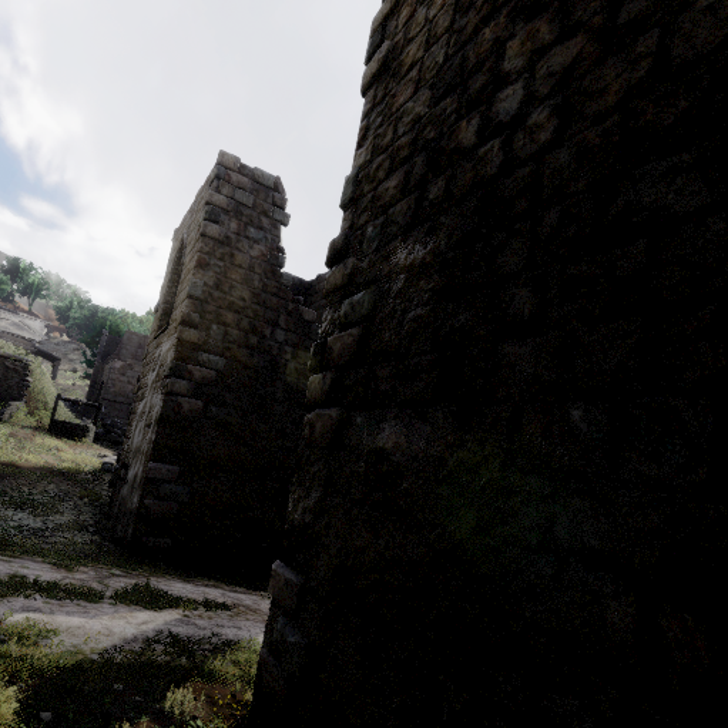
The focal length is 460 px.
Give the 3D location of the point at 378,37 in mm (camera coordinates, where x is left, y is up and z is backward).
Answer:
(-144, 4091, -6125)

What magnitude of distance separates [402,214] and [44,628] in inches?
243

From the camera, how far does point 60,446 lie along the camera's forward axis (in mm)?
19079

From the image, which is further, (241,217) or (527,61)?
(241,217)

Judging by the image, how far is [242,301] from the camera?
12240 millimetres

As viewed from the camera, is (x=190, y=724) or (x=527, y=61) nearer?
(x=527, y=61)

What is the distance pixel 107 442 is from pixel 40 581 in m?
20.0

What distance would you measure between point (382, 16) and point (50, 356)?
4708 centimetres

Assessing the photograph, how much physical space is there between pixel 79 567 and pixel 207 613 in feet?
7.82

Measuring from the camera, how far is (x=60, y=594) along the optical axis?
623cm

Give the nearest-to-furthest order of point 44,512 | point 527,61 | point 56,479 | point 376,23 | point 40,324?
point 527,61 → point 376,23 → point 44,512 → point 56,479 → point 40,324

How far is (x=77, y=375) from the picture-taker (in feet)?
246

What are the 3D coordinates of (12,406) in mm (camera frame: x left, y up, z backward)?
(16658, -2059, -20660)

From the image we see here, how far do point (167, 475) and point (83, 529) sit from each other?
2.93 m

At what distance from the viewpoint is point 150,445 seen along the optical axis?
1079cm

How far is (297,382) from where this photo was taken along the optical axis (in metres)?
12.9

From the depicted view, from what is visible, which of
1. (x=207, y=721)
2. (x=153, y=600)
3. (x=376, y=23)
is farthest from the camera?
(x=153, y=600)

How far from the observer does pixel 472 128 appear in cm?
392

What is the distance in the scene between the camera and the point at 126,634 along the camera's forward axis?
547cm

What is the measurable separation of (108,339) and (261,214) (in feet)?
150

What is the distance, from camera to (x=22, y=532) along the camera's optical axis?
9280 mm

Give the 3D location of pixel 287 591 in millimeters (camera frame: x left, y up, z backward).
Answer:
(782, -2272, -4329)

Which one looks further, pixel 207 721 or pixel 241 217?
pixel 241 217
